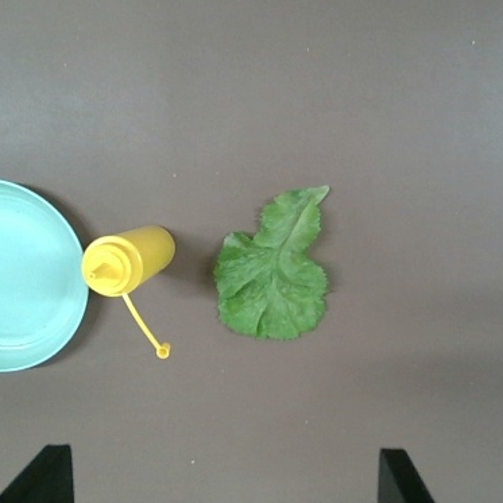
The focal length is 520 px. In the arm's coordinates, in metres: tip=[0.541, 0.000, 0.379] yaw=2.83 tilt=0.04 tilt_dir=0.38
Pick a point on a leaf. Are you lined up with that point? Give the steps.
Leaf: pixel (274, 270)
Spot straight below the gripper: (261, 278)
Gap right in the picture ≈ 0.013 m
Gap up in the picture ≈ 0.007 m
Picture right, in the arm's axes = (cos(yaw), sin(yaw)) = (cos(2.83), sin(2.83)) = (-0.952, 0.307)
Picture up, in the arm's axes = (-sin(yaw), cos(yaw)) = (-0.307, -0.952)
Move = gap right × picture right + gap up × picture up = 0.013 × (-0.952, 0.307) + 0.007 × (-0.307, -0.952) = (-0.015, -0.003) m
New position = tip + move = (0.541, 0.000) + (-0.015, -0.003) = (0.526, -0.003) m
Length of the move = √((-0.015)² + (-0.003)²) = 0.015 m
Lined up (within 0.02 m)? 0.015 < 0.02, so yes
